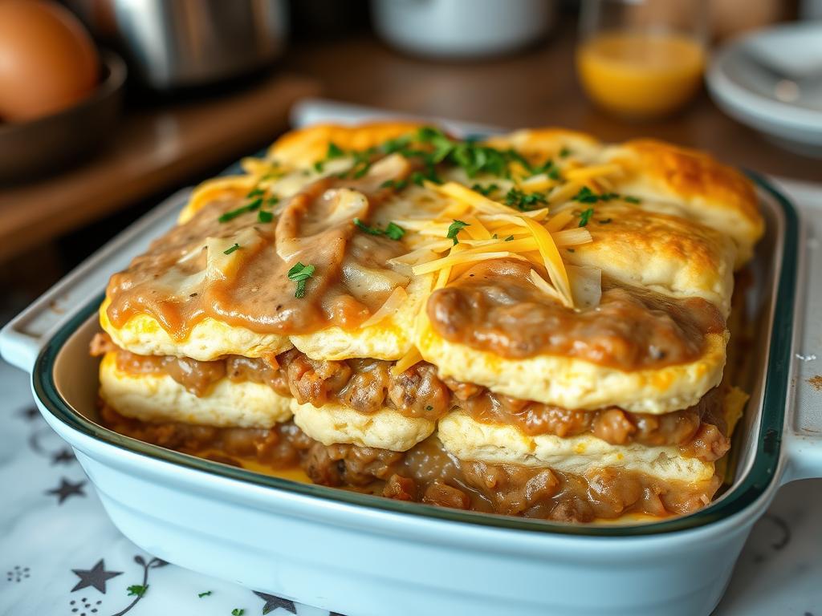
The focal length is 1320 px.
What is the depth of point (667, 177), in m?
0.461
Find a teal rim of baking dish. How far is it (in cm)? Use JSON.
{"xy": [648, 528], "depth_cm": 34.1}
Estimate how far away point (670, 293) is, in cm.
39.7
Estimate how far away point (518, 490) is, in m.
0.391
